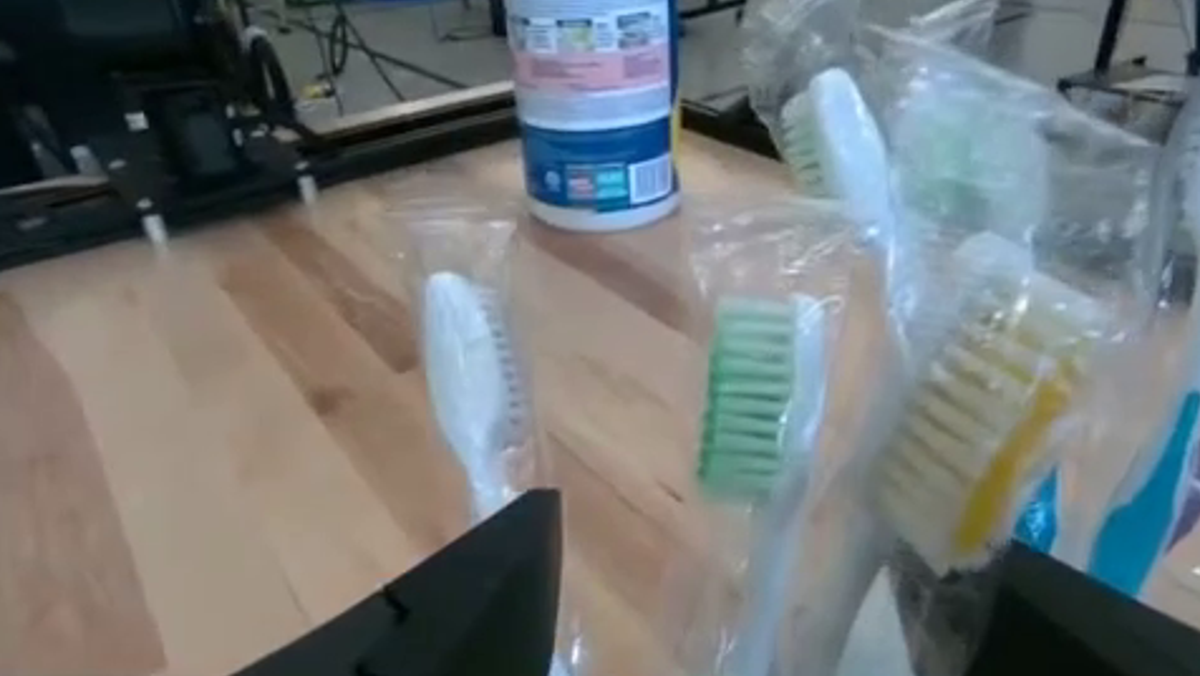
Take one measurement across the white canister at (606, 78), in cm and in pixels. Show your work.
Actual span ≈ 9.8 cm
Opposite edges: (514, 81), (673, 76)
Span in the image = √((673 - 514)² + (81 - 76)²) = 159 px
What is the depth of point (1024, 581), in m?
0.077
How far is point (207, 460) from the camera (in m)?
0.358
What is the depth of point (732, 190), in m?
0.601
